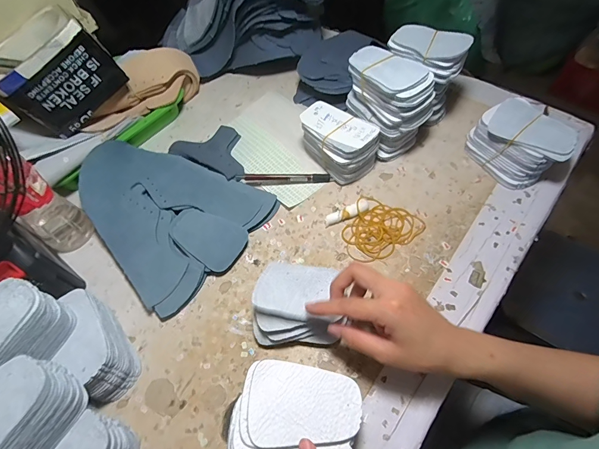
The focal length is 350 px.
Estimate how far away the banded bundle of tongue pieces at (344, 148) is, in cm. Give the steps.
Edge pixels: (340, 109), (340, 185)
Real size across the line of sight ~ 10.5 cm
Apparent size = 185 - 109 = 76 px
Distance from the camera = focal length * real size / apparent size = 350 * 10.5 / 76 = 48.4 cm
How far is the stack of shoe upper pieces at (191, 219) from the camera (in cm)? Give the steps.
Edge pixels: (110, 140), (223, 273)
Real size across the line of sight ~ 23.0 cm
Apparent size = sqrt((223 - 110)**2 + (273 - 140)**2) = 175 px
Distance from the camera = focal length * real size / apparent size = 350 * 23.0 / 175 = 46.0 cm
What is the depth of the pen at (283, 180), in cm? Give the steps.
Edge pixels: (236, 179), (331, 179)
Real size across the line of sight ~ 13.2 cm
Apparent size = 331 - 236 = 95 px
Distance from the camera = focal length * real size / apparent size = 350 * 13.2 / 95 = 48.6 cm
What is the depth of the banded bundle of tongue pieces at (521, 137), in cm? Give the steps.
Edge pixels: (494, 105), (565, 162)
Real size across the line of sight ~ 11.9 cm
Apparent size = sqrt((565 - 494)**2 + (162 - 105)**2) = 91 px
Distance from the camera = focal length * real size / apparent size = 350 * 11.9 / 91 = 45.8 cm
